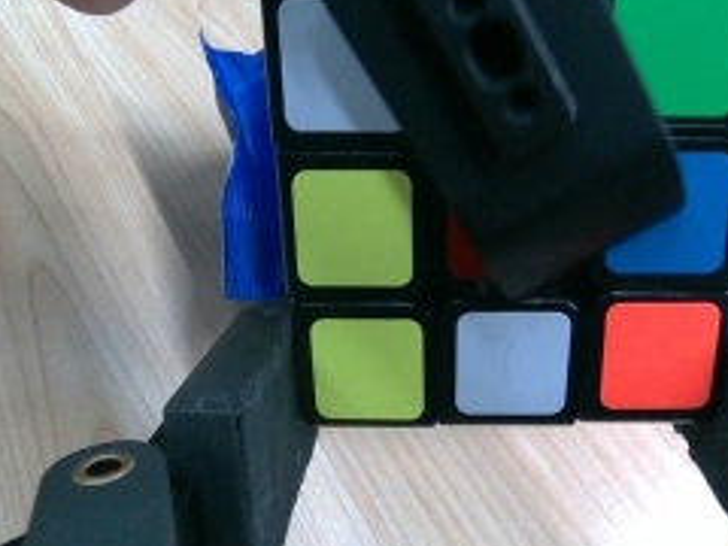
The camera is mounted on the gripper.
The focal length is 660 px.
depth at the spot at (238, 462): 0.069m
Euclidean the spot at (680, 526)–the spot at (253, 262): 0.181m
the spot at (629, 1) vs the spot at (192, 326) nearer camera: the spot at (629, 1)
the spot at (586, 498) range from camera: 0.222m
farther item, the spot at (562, 329) vs the spot at (680, 526): the spot at (680, 526)
the spot at (253, 262) depth estimate: 0.197m
